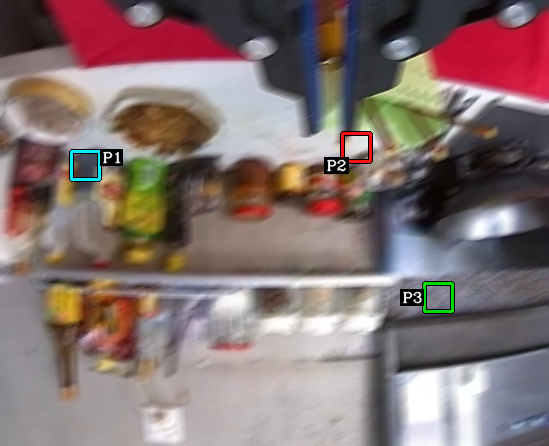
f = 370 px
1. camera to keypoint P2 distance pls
0.778 meters.
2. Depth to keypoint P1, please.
0.782 meters.
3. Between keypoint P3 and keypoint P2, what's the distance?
0.435 meters.
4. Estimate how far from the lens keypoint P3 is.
0.868 meters.
